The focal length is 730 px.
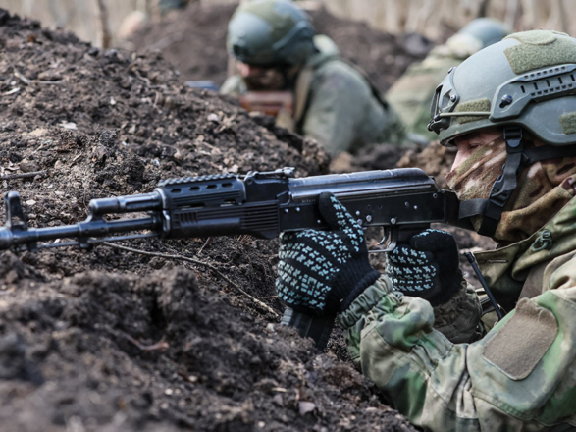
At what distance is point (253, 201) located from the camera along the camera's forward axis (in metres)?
2.89

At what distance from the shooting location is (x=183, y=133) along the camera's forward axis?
4.72m

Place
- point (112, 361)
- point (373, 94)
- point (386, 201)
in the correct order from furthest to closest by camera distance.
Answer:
point (373, 94) → point (386, 201) → point (112, 361)

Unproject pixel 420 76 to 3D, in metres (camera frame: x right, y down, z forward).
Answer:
(2.00, -2.11, 10.93)

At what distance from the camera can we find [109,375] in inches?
82.4

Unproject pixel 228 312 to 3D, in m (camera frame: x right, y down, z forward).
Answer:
(-0.23, 0.37, 2.79)

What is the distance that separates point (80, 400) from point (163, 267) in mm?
1201

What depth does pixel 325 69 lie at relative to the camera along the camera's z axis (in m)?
9.24

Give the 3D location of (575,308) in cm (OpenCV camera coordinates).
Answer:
(102, 33, 255)

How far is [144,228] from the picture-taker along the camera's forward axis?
2.70 m

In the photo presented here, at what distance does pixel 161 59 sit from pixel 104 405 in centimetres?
413

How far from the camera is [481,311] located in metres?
3.55

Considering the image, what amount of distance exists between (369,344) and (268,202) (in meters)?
0.68

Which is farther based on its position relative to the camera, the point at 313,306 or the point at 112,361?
the point at 313,306

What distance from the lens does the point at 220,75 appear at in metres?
14.8

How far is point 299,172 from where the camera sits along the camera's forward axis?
17.0 ft

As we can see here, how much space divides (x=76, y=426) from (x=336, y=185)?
166 centimetres

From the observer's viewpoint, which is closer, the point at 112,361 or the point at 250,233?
the point at 112,361

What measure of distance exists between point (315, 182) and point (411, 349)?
0.79 meters

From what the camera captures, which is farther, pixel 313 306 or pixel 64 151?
pixel 64 151

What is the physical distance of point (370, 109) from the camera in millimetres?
9073

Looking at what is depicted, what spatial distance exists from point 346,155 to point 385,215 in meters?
4.40

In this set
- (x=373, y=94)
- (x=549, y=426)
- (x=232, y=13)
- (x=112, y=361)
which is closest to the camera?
(x=112, y=361)
